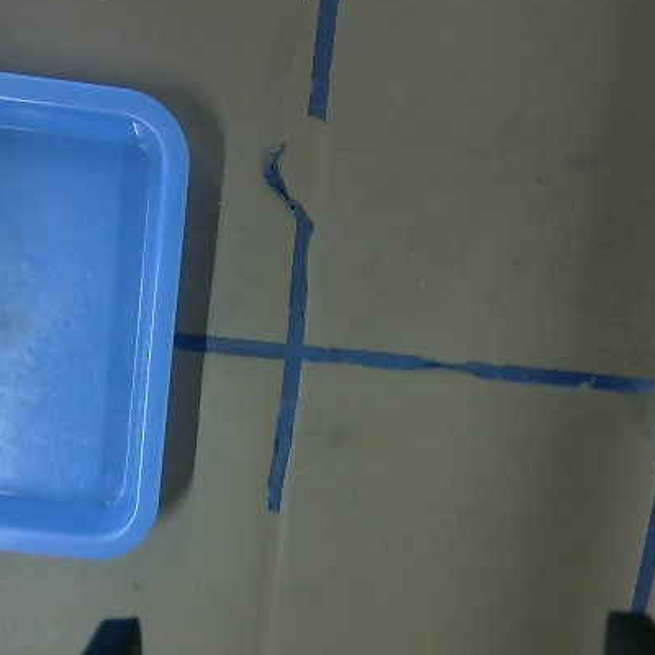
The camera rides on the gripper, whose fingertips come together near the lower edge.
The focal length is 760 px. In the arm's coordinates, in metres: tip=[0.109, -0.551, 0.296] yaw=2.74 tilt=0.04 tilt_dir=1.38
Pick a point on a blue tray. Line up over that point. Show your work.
Blue tray: at (5, 208)
Where the gripper would land: (330, 388)
Gap right in the image ~ -0.183 m
Gap up in the image ~ 0.109 m
Image right, in the arm's axes = (cos(yaw), sin(yaw)) = (cos(2.74), sin(2.74)) = (-0.920, 0.391)
Image up, in the arm's axes = (-sin(yaw), cos(yaw)) = (-0.391, -0.920)
Move = gap right * image right + gap up * image up = -0.183 * (-0.920, 0.391) + 0.109 * (-0.391, -0.920) = (0.126, -0.172) m
Target = tip + move = (0.109, -0.551) + (0.126, -0.172) = (0.235, -0.723) m
Length of the move = sqrt(0.126**2 + (-0.172)**2) = 0.213 m
Lined up before the move (within 0.02 m)? 0.213 >= 0.02, so no
